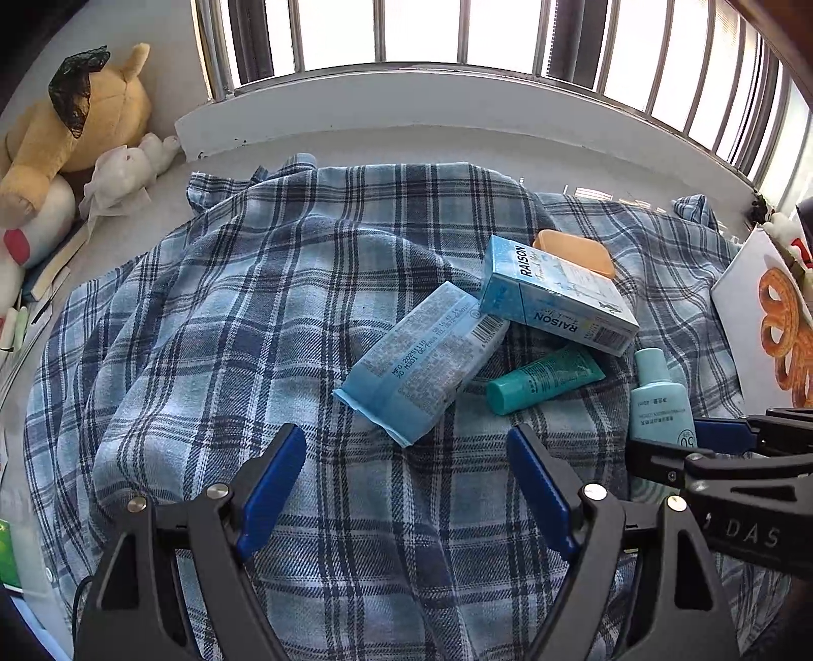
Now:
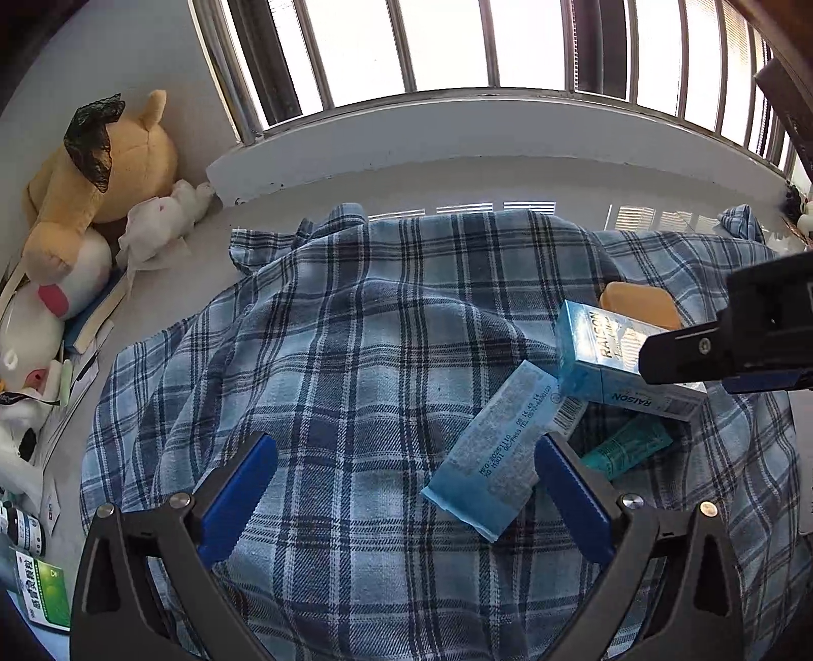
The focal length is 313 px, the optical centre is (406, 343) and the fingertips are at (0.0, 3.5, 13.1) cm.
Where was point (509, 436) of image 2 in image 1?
[424, 342]
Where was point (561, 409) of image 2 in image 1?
[480, 324]
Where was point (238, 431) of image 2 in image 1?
[171, 341]
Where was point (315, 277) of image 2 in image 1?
[262, 214]
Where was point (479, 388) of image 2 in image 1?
[403, 310]
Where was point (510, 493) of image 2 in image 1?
[422, 395]
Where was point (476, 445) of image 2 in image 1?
[391, 348]
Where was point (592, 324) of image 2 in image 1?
[516, 253]
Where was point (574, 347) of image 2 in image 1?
[494, 264]
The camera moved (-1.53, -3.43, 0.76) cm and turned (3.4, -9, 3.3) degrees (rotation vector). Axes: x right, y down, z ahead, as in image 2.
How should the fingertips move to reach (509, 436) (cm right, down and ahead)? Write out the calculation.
In image 1: (424, 342)
Lens distortion: too large to triangulate
Estimated depth ≈ 12.7 cm
Right of the camera ≈ 4.5 cm
Down from the camera ≈ 4.1 cm
Offset = (right, down, depth) - fingertips = (4.5, 4.1, 12.7) - (0.0, 3.5, 13.1) = (4.5, 0.6, -0.4) cm
Between the fingers? maybe
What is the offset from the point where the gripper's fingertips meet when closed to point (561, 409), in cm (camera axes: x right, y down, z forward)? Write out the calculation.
In image 1: (480, 324)
Lens distortion: too large to triangulate
Estimated depth ≈ 13.1 cm
Right of the camera ≈ 7.2 cm
Down from the camera ≈ 3.1 cm
Offset = (right, down, depth) - fingertips = (7.2, 3.1, 13.1) - (0.0, 3.5, 13.1) = (7.2, -0.4, 0.0) cm
Between the fingers? no
